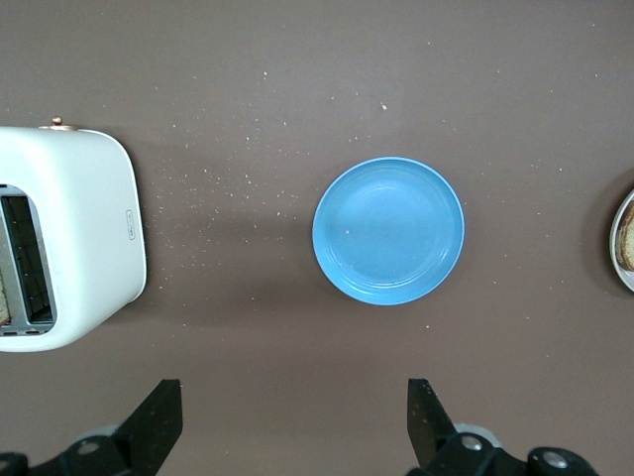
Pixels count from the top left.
Where should a robot be, left or right of the white toaster, to pull it away from the side edge of the picture it's nearest?
right

The white toaster lands on which side, left or right, if the image is flipped side-to-side?
right

